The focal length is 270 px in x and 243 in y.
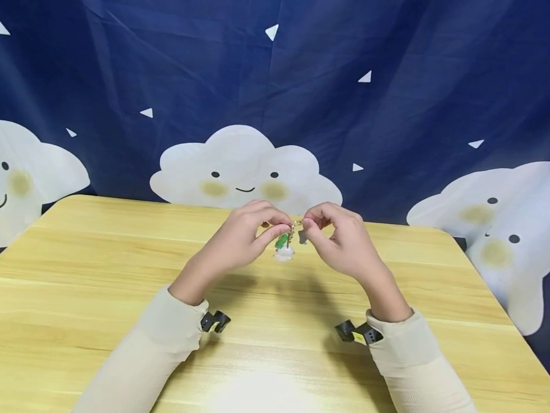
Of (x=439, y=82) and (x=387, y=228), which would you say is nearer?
(x=439, y=82)

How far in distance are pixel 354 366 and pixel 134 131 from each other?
612 millimetres

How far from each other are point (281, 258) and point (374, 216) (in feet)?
1.14

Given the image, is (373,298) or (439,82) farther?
(439,82)

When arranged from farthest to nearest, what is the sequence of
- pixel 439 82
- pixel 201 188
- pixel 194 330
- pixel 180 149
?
1. pixel 201 188
2. pixel 180 149
3. pixel 439 82
4. pixel 194 330

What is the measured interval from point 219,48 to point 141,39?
122 millimetres

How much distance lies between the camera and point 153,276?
502 millimetres

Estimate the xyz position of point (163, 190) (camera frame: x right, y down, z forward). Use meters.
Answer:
(-0.271, -0.043, 0.638)

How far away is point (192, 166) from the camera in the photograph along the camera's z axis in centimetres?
57.5

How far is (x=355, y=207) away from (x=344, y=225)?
13.78 inches

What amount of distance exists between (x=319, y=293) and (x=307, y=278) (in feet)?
0.13

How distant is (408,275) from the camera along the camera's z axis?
0.59m

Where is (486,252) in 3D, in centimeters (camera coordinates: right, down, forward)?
(45.9, 11.1, 60.8)

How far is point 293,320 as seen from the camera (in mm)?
475

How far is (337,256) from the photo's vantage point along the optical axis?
1.151ft

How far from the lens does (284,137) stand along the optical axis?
1.715 ft

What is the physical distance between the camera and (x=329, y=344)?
17.75 inches

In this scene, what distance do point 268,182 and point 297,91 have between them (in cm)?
23.6

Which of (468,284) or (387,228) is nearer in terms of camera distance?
(468,284)

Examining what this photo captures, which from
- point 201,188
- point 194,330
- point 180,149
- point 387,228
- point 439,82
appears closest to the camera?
point 194,330

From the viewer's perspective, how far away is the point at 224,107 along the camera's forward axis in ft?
1.54

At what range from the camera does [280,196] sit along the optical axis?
0.65 meters

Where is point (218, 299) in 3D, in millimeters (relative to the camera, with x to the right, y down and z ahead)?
(-106, 192, 497)
